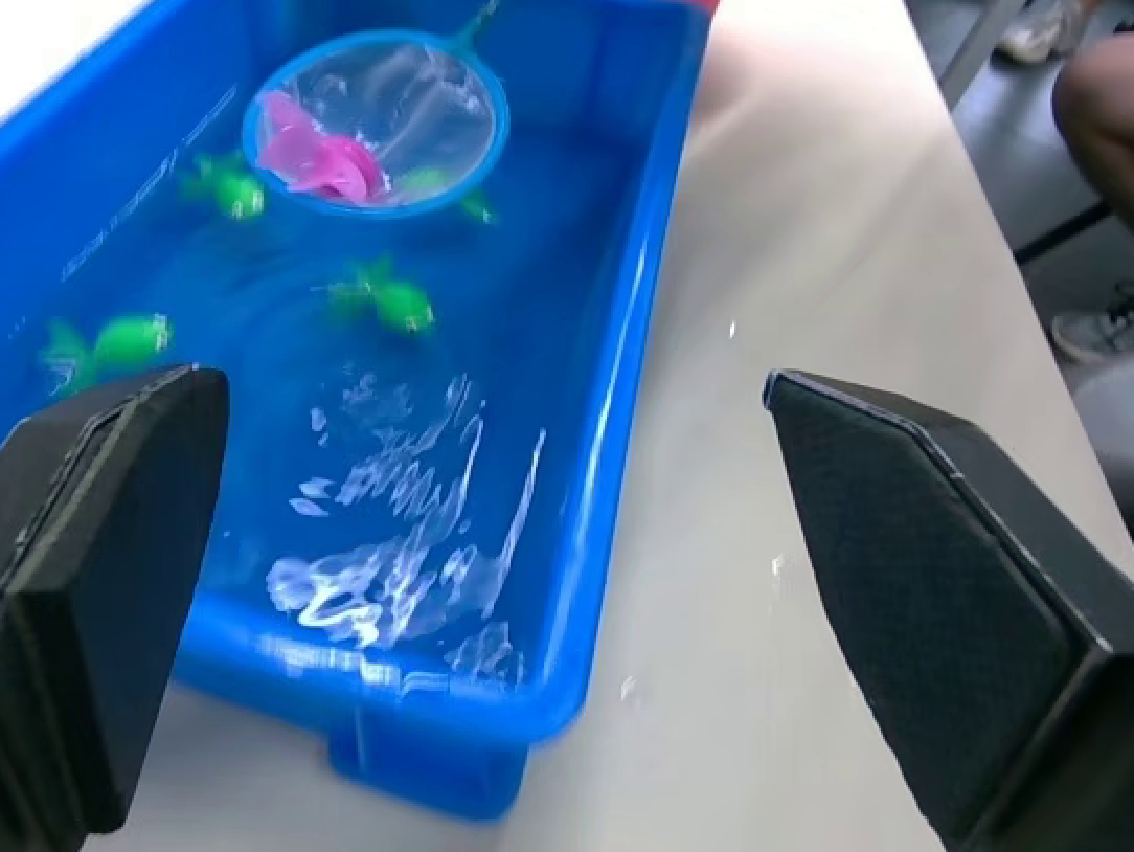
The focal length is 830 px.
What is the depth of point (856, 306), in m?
0.343
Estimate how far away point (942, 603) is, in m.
0.068
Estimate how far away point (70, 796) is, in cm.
6.5
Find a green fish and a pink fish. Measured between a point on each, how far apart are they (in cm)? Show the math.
Green fish: pixel (130, 340), depth ≈ 24.6 cm
Pink fish: pixel (321, 162), depth ≈ 25.5 cm
Gap across the image ≈ 7.8 cm
Depth gap = 25.5 - 24.6 = 0.9 cm
Total distance = √(gap across the image² + depth gap²) = √(7.8² + 0.9²) = 7.9 cm
